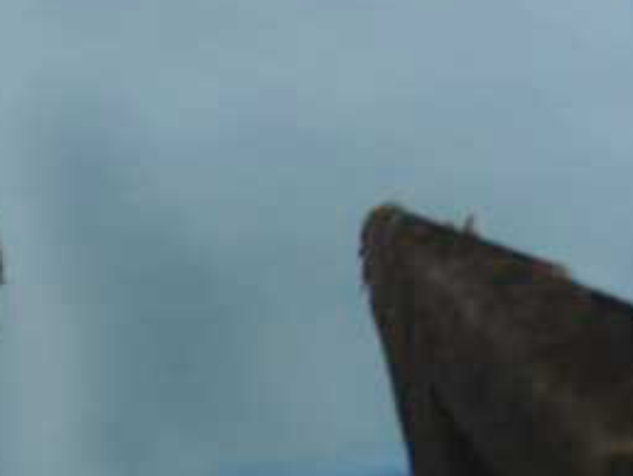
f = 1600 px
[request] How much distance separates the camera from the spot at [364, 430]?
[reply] roughly 12.2 in
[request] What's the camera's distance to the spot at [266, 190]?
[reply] roughly 13.0 in
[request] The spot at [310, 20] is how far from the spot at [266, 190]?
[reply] roughly 1.7 in
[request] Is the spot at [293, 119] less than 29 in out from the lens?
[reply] yes
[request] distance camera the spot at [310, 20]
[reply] roughly 13.8 in
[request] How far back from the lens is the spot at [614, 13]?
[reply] roughly 14.1 in
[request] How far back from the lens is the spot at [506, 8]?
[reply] roughly 14.0 in
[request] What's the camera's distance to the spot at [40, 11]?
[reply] roughly 13.6 in
